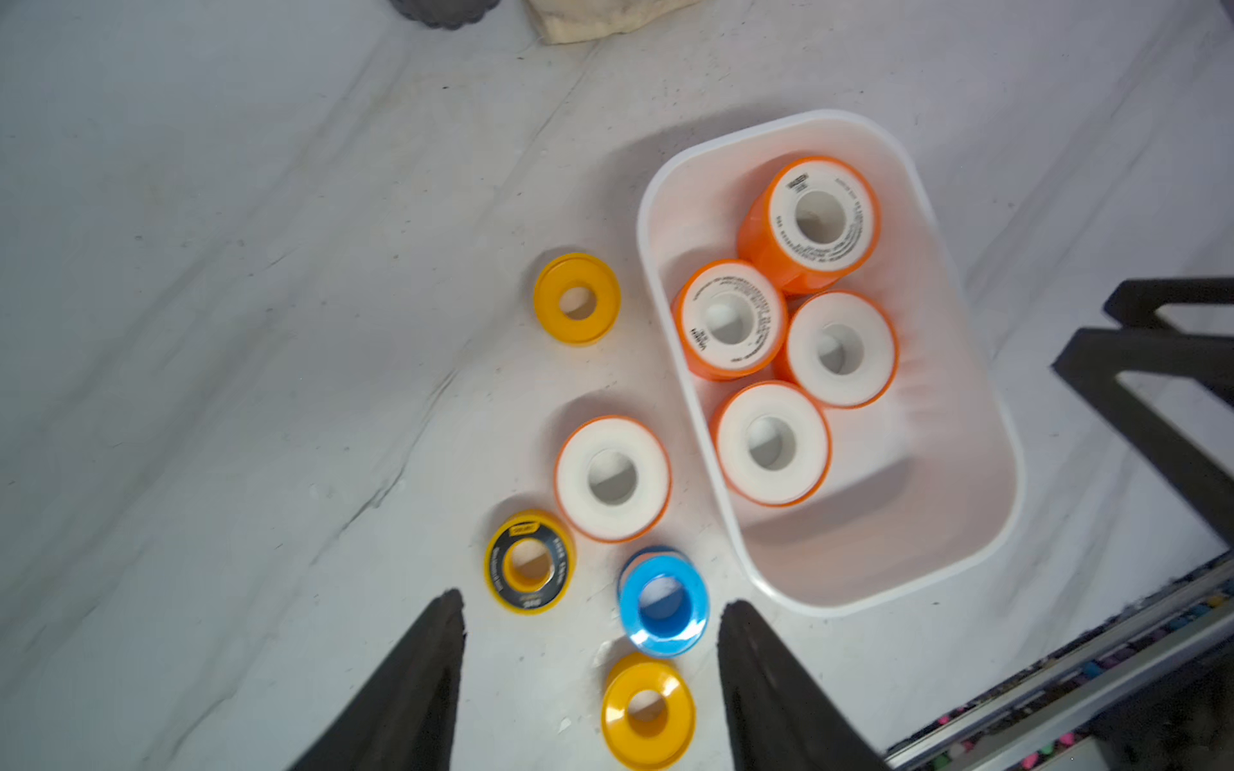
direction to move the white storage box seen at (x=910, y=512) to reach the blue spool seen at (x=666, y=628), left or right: left
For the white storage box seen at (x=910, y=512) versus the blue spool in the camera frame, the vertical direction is up.
